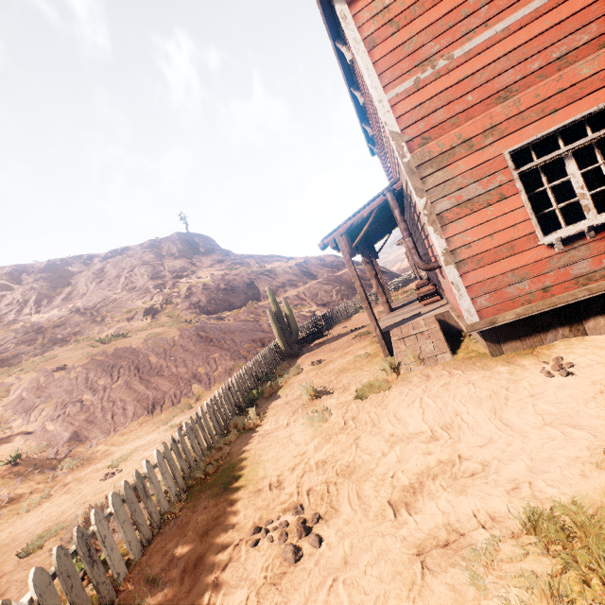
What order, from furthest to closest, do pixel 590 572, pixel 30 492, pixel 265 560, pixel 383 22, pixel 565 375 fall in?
pixel 30 492
pixel 383 22
pixel 565 375
pixel 265 560
pixel 590 572

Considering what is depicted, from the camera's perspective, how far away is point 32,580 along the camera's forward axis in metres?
2.58

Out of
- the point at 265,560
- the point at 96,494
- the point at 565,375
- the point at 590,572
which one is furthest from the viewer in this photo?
the point at 96,494

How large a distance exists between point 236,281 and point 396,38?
27885 millimetres

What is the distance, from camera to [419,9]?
15.4 ft

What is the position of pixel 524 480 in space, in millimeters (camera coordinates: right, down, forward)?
(2084, 1675, 2844)

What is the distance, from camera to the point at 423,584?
230 centimetres

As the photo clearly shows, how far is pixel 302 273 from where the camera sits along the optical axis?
111 feet

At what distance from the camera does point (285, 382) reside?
30.8 ft

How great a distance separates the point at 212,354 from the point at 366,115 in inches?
476

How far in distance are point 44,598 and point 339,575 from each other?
8.40 feet

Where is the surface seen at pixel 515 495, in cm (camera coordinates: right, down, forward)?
(193, 175, 274)

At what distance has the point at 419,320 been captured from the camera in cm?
717

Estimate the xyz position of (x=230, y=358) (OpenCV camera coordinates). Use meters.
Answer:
(-3.53, 2.74, 14.76)

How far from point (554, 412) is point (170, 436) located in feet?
18.0

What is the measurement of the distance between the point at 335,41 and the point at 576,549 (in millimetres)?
8155

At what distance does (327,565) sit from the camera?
2.81 meters

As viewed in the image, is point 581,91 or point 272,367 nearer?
point 581,91

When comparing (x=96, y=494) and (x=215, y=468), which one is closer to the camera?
(x=215, y=468)

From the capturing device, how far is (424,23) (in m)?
4.70

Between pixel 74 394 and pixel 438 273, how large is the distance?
14.9 m

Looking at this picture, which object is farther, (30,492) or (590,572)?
(30,492)

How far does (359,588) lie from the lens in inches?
98.0
